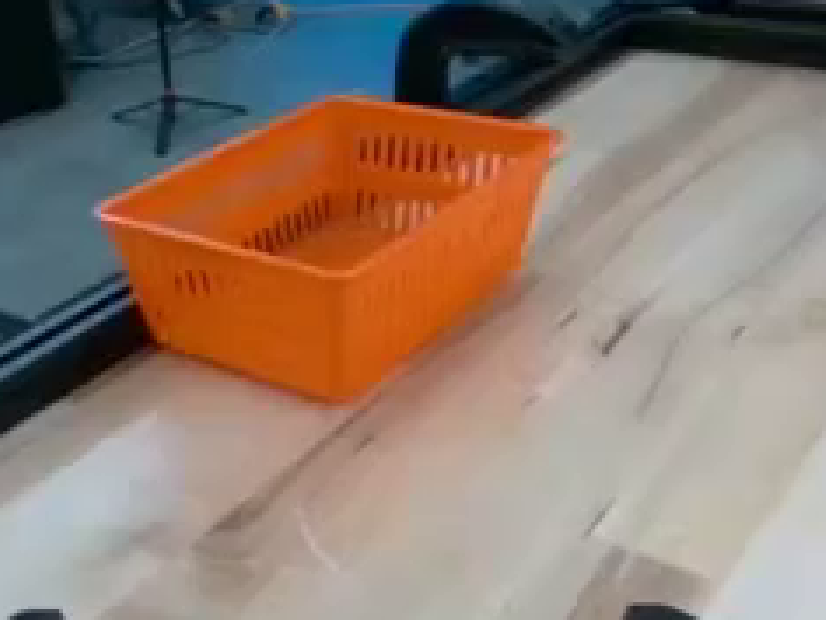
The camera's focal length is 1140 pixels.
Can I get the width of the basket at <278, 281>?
16.1 cm wide.

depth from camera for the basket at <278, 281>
36.7 cm, roughly.

